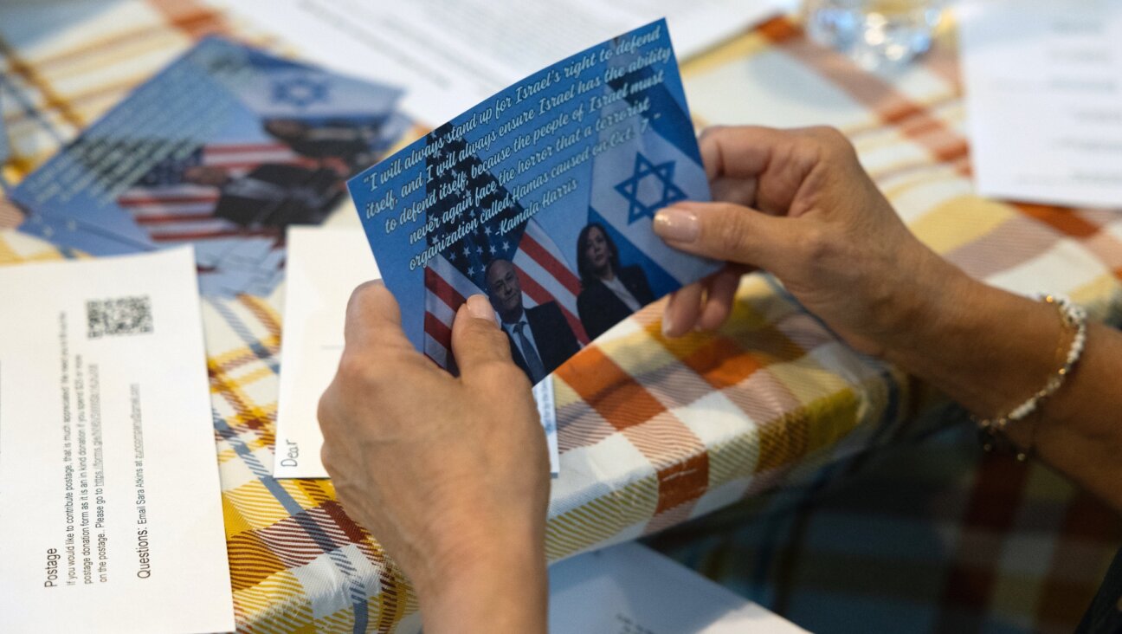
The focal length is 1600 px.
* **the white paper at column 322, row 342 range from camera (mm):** 584
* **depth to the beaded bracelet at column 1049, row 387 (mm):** 607
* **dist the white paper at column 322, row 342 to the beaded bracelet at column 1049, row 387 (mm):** 275
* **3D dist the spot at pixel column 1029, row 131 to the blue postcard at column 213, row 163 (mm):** 363
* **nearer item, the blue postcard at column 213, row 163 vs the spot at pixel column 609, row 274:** spot at pixel column 609, row 274
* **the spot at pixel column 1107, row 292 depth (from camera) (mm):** 641
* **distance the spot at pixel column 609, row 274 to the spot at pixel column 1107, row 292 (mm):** 214
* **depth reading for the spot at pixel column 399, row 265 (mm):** 511
